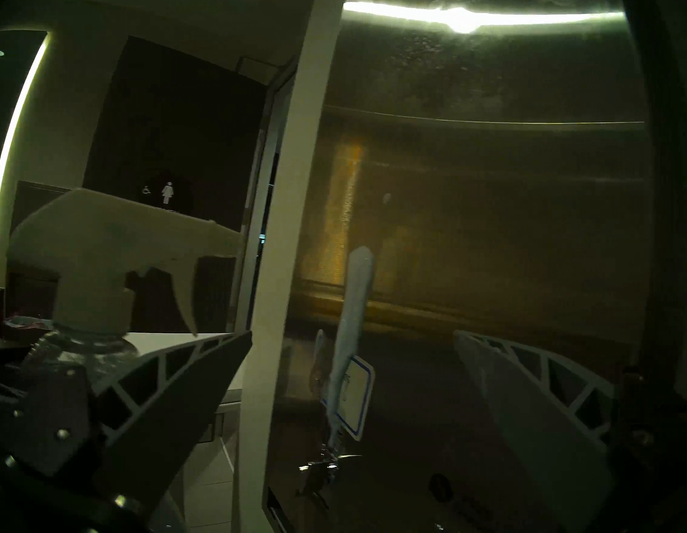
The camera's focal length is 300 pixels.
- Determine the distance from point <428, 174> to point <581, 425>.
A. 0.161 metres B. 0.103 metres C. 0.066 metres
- A
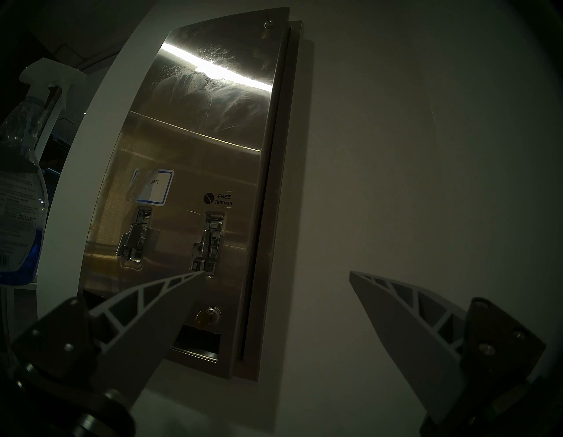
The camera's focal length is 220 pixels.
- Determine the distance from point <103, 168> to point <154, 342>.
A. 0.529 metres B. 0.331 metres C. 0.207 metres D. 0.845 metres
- A
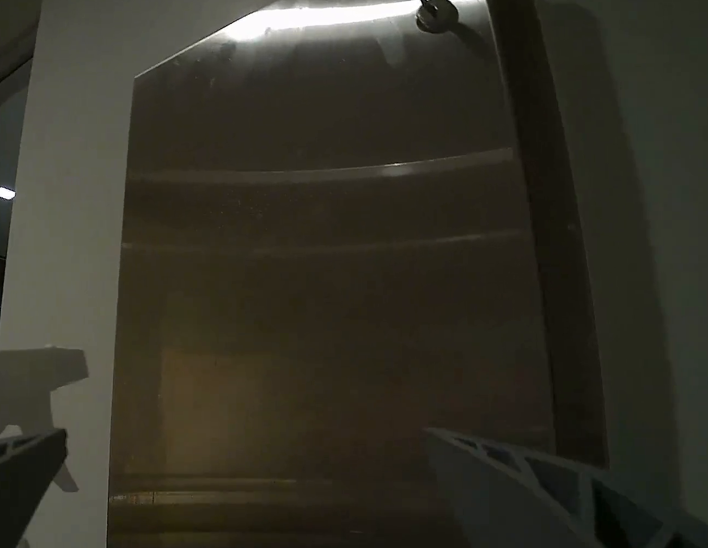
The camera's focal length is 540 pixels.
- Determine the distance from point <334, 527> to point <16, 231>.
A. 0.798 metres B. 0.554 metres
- B
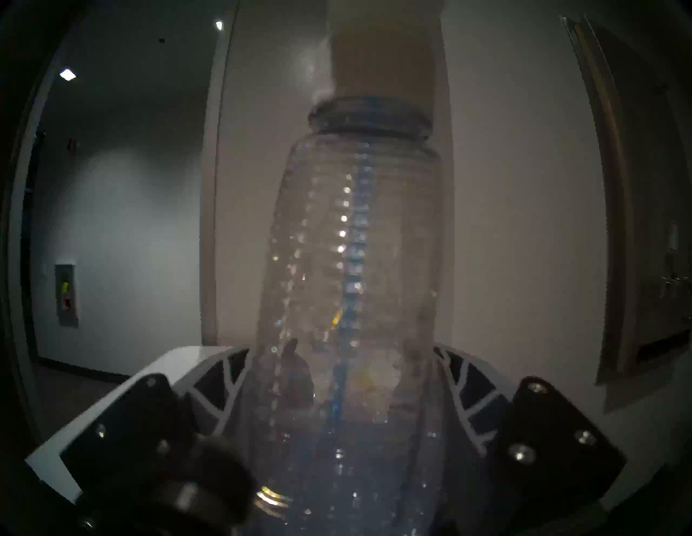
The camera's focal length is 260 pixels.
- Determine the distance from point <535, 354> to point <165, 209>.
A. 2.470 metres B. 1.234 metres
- A
